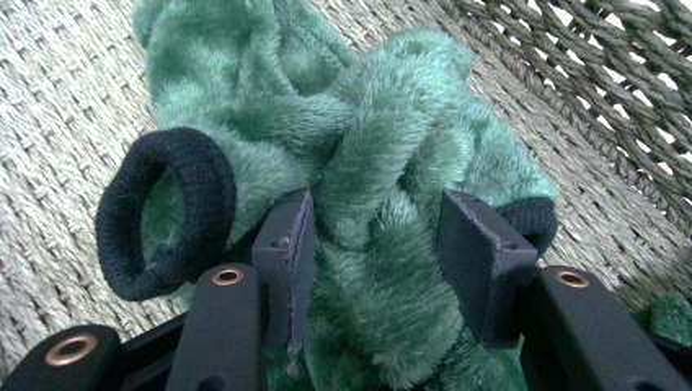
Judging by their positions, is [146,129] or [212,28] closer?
[212,28]

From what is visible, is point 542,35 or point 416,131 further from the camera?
point 542,35

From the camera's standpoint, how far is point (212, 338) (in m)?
0.05

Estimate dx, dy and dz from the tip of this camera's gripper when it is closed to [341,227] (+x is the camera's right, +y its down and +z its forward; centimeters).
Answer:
(-1.1, 0.1, -1.4)

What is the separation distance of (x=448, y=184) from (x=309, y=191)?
0.128 ft

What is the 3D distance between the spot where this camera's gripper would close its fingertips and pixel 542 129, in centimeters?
9.9

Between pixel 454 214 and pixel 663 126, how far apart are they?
98mm

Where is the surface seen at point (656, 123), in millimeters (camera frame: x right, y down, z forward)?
(112, -26, 127)

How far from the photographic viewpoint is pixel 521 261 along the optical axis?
70 mm

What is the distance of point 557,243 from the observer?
0.15 m

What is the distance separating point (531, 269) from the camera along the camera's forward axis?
7.1 cm

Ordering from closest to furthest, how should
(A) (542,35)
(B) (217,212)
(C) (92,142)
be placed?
(B) (217,212) < (A) (542,35) < (C) (92,142)

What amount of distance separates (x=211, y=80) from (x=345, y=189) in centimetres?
8.6

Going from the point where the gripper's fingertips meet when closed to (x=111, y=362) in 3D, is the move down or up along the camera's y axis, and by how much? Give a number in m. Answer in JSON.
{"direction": "down", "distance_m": 0.018}

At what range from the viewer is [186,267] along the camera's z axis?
0.294ft

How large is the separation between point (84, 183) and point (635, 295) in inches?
9.64

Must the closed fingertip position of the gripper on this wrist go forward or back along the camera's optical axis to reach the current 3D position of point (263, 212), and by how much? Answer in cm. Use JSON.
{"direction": "back", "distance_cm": 1.9}

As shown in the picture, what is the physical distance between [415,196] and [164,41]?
0.12m

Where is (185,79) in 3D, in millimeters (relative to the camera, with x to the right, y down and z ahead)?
(-67, -49, 147)

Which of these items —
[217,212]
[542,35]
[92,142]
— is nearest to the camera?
[217,212]

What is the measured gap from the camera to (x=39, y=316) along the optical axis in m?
0.15

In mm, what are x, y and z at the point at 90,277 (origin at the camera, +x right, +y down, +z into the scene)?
(-111, 36, 153)

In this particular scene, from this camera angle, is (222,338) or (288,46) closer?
(222,338)

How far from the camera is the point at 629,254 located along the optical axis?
5.75 inches

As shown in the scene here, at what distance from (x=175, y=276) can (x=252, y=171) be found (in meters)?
0.03

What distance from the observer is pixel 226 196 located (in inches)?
3.47

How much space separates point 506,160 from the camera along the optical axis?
0.10m
